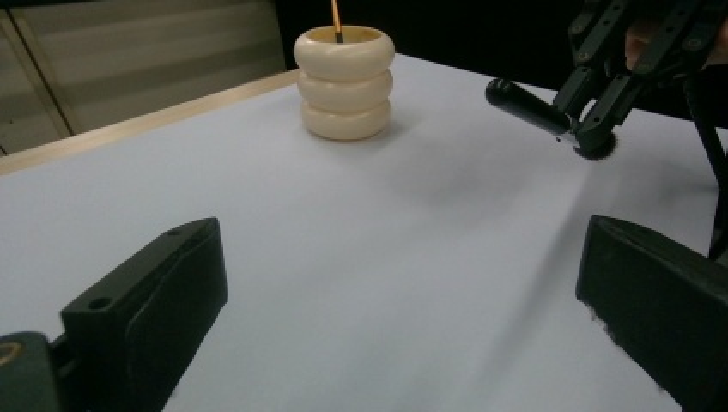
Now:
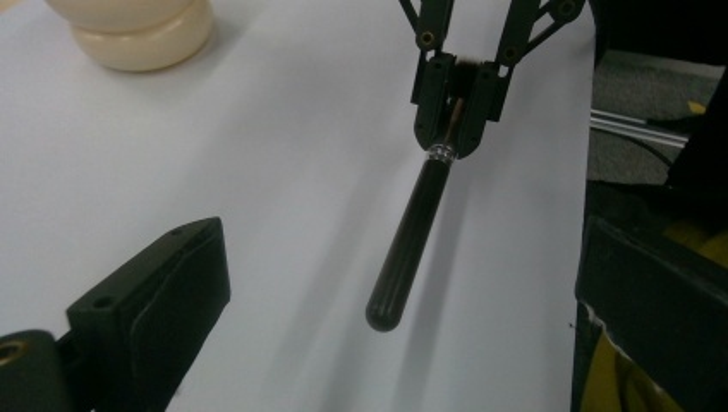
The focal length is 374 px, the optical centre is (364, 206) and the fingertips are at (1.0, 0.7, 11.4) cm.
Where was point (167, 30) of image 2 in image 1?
[359, 117]
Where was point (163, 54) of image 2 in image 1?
[352, 130]
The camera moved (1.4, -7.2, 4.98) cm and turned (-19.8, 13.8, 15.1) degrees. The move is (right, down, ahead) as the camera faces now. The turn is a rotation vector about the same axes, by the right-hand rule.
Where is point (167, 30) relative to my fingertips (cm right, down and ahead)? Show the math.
In image 1: (359, 117)
Lens distortion: small
Corrected for the turn = (359, 117) rotated by (19.8, -13.8, -15.1) degrees = (210, -27)
Parallax in y = -27 - 30 = -57 px
Pixels from centre = -27 - 206 = -233 px
Depth = (focal length * move down - pixels from centre * move ahead) / parallax = (374 * (-7.2) - (-233) * 4.98) / (-57) = (-2692.8 - (-1160.34)) / (-57) = -1532.46 / (-57) = 26.9 cm
Right of the camera ~ -14.4 cm
Down from the camera ~ -12.8 cm
From the fingertips = (right, down, depth) - fingertips = (-14.4, -12.8, 26.9) - (1.0, 0.7, 11.4) = (-15.4, -13.5, 15.5) cm
If I closed now, would that point be between the fingertips? no
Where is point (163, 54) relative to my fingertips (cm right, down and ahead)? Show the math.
In image 1: (352, 130)
Lens distortion: small
Corrected for the turn = (352, 130) rotated by (19.8, -13.8, -15.1) degrees = (207, -7)
Parallax in y = -7 - 54 = -61 px
Pixels from centre = -7 - 206 = -213 px
Depth = (focal length * move down - pixels from centre * move ahead) / parallax = (374 * (-7.2) - (-213) * 4.98) / (-61) = (-2692.8 - (-1060.74)) / (-61) = -1632.06 / (-61) = 26.8 cm
Right of the camera ~ -14.5 cm
Down from the camera ~ -11.0 cm
From the fingertips = (right, down, depth) - fingertips = (-14.5, -11.0, 26.8) - (1.0, 0.7, 11.4) = (-15.5, -11.7, 15.4) cm
If I closed now, would that point be between the fingertips? no
